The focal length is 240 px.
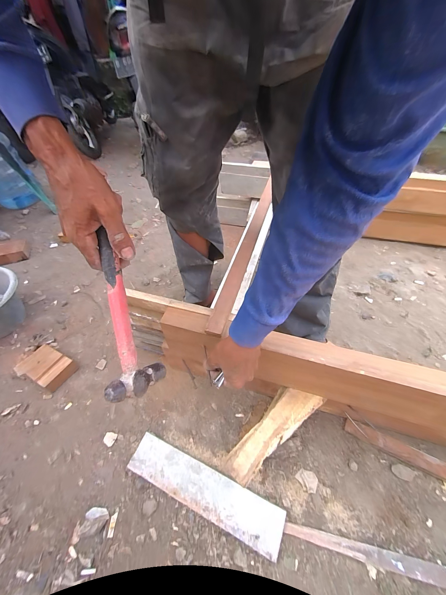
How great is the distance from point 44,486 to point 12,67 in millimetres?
746

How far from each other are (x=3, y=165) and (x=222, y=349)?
1.58 m

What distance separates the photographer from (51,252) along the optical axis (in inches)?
45.13

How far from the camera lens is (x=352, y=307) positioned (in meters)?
0.86

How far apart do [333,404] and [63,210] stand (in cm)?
65.6

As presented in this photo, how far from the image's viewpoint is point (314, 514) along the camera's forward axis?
49.3 centimetres

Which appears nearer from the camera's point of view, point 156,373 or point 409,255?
point 156,373

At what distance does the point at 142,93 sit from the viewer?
1.464 feet

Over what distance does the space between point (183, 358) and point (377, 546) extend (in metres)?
0.54

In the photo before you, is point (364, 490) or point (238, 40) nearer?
point (238, 40)

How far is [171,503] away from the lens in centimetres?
51.2

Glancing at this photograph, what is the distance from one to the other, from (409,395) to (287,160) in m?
0.48

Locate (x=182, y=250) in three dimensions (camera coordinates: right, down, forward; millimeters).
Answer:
(-116, -135, 693)

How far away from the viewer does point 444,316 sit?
0.81m

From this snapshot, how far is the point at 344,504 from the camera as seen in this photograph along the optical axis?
0.51 meters

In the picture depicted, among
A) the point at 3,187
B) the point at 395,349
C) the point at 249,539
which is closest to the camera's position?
the point at 249,539

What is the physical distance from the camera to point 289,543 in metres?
0.47

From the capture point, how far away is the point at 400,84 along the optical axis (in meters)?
0.15

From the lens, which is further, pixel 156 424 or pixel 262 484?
pixel 156 424

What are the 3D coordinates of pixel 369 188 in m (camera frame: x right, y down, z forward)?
(0.130, -0.097, 0.213)

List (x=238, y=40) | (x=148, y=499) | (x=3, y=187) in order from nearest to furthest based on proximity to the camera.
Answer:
(x=238, y=40) → (x=148, y=499) → (x=3, y=187)

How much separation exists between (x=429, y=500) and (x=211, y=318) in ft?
1.97

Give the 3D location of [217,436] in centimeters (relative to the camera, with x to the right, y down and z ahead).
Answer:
(-1.4, 34.5, 59.5)
